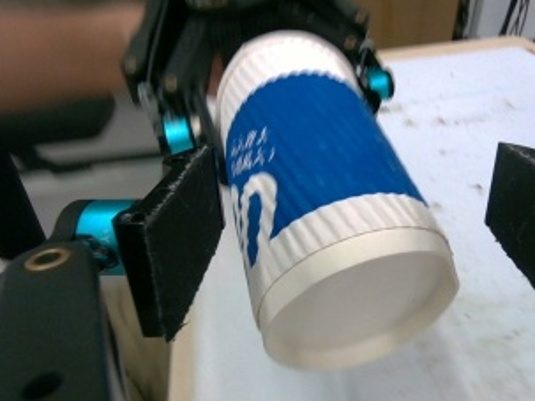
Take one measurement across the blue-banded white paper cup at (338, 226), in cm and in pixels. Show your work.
True size ≈ 11.7 cm
Edge pixels: (293, 31), (370, 358)
Size in the image = √((370 − 293)² + (358 − 31)²) = 336 px
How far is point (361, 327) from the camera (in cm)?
10.8
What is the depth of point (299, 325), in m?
0.098
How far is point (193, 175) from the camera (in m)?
0.087
